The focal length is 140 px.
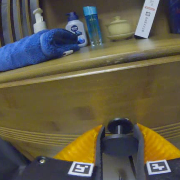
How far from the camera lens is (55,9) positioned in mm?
432

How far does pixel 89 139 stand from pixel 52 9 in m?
0.530

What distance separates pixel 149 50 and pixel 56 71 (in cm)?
11.1

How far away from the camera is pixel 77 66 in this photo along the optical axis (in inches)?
6.07

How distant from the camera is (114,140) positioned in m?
0.124

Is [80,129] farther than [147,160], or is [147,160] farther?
[80,129]

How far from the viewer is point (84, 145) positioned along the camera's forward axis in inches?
4.32

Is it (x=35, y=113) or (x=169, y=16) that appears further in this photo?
(x=169, y=16)

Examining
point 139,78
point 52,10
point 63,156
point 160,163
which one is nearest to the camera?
point 160,163

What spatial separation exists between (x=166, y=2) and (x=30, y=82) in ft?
1.490

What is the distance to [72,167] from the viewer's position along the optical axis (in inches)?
2.85

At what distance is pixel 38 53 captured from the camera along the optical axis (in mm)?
214

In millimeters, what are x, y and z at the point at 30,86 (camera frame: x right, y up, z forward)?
(-73, 2, 156)

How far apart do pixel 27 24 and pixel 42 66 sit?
31.8 cm

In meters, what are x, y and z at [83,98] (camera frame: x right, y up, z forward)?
(-0.007, -0.010, 0.150)

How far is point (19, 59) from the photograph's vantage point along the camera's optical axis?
8.84 inches

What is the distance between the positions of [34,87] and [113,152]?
0.120 meters

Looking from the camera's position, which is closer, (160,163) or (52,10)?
(160,163)

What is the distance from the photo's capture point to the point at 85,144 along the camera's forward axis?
113mm

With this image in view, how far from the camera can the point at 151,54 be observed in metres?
0.130

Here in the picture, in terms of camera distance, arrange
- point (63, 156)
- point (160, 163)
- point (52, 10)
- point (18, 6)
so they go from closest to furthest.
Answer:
point (160, 163) → point (63, 156) → point (18, 6) → point (52, 10)

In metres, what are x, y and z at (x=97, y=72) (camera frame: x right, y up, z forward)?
(0.007, 0.020, 0.137)

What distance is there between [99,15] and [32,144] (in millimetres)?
475
